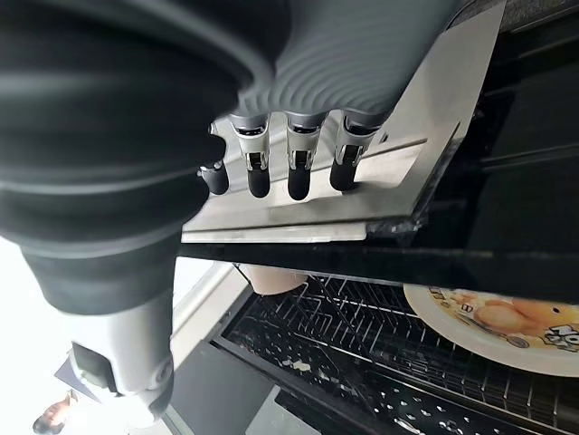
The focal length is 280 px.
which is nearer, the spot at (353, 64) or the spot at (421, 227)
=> The spot at (353, 64).
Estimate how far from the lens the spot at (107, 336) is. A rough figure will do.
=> About 3 inches.
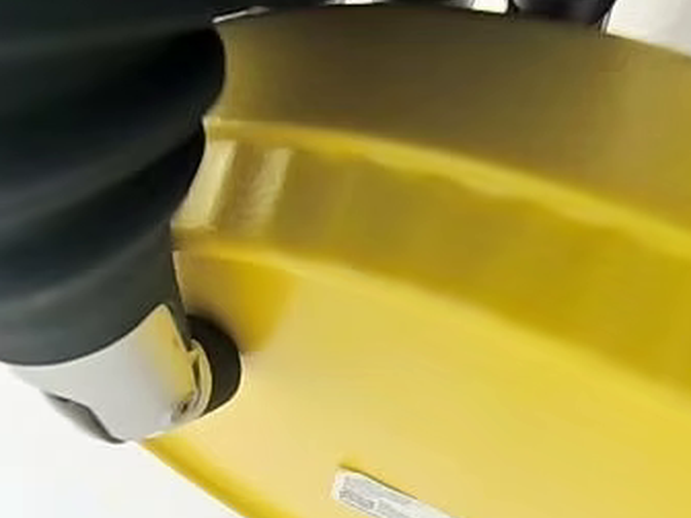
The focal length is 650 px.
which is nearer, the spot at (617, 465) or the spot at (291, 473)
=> The spot at (617, 465).
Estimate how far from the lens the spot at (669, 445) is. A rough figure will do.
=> About 4 inches.
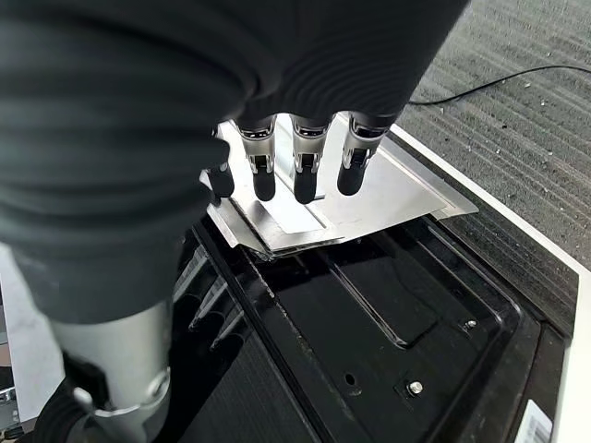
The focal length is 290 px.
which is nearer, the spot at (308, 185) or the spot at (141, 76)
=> The spot at (141, 76).
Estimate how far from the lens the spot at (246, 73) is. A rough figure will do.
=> About 2 inches.
